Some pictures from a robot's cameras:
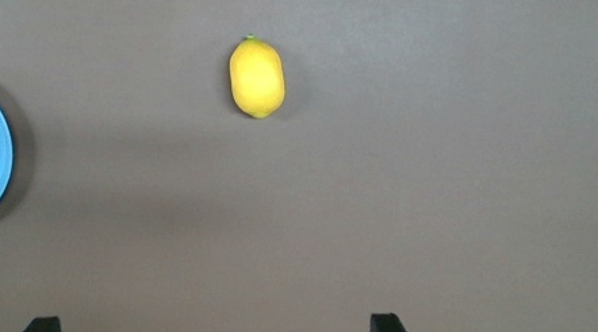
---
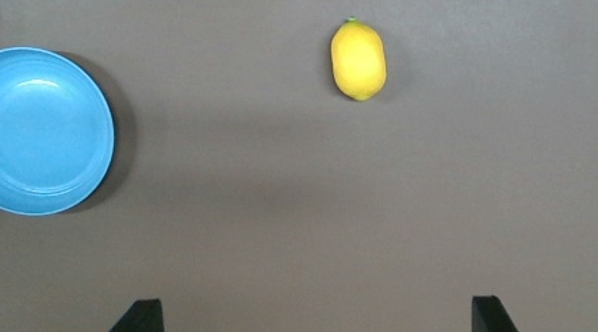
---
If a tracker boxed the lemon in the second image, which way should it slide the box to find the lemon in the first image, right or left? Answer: left
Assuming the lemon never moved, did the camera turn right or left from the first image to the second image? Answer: left
